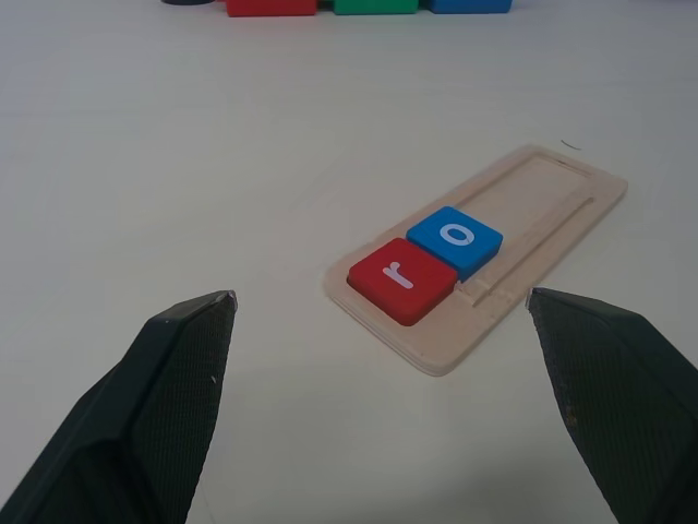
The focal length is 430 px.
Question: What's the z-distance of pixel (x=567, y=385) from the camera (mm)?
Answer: approx. 88 mm

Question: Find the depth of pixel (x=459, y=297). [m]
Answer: approx. 0.165 m

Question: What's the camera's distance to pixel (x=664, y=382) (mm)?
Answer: approx. 63 mm

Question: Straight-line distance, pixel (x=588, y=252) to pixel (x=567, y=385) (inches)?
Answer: approx. 4.7 in

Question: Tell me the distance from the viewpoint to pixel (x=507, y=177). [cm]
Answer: approx. 23.2 cm

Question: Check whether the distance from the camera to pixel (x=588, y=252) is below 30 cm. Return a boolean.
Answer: true

